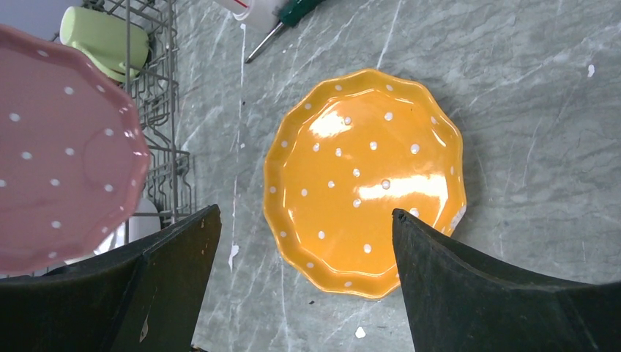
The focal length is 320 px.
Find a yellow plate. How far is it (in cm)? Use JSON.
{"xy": [363, 160], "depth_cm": 28.6}
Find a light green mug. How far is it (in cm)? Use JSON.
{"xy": [94, 32], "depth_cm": 47.1}
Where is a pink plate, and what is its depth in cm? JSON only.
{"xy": [76, 159], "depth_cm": 27.8}
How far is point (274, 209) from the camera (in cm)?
32.7
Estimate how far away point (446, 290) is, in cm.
8.6
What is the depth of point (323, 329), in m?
0.302
